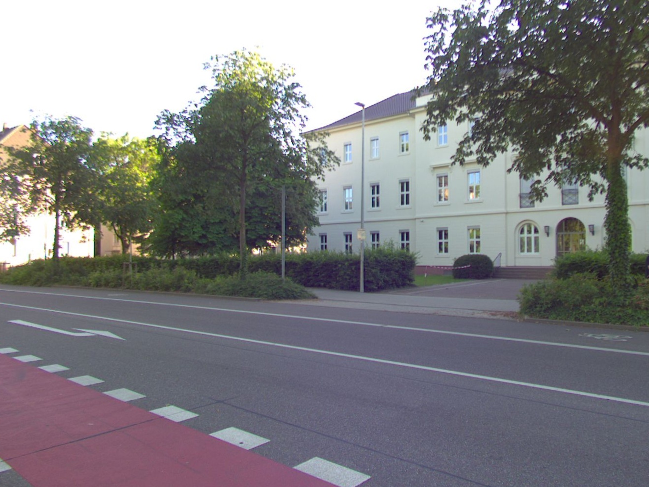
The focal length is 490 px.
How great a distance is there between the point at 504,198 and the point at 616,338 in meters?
26.0

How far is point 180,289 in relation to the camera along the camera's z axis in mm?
22666

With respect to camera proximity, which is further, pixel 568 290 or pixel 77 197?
pixel 77 197

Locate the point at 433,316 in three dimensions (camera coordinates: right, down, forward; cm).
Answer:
(299, 194, 1326)

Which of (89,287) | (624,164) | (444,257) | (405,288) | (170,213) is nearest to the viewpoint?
(624,164)

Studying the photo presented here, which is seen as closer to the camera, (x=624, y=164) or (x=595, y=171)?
(x=624, y=164)

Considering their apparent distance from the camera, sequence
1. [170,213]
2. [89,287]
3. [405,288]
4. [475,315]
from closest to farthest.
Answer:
[475,315], [405,288], [89,287], [170,213]

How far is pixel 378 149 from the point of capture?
4191cm

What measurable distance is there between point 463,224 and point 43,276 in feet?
92.5

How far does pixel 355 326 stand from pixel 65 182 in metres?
25.1

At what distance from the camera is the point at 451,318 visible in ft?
41.6

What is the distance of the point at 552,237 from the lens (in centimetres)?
3162

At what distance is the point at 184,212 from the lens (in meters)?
35.9

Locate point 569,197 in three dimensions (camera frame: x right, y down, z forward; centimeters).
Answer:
(1590, -292, 3096)

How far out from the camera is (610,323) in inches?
425

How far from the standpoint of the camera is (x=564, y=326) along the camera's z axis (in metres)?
10.9

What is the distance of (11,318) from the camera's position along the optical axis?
1243 cm

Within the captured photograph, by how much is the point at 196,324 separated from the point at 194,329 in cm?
91

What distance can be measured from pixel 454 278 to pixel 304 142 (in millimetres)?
14962

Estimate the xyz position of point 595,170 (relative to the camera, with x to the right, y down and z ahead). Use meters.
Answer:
(8.08, -2.12, 14.20)

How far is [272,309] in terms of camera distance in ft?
50.7

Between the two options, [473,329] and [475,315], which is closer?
[473,329]

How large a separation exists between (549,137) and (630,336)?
5156 millimetres
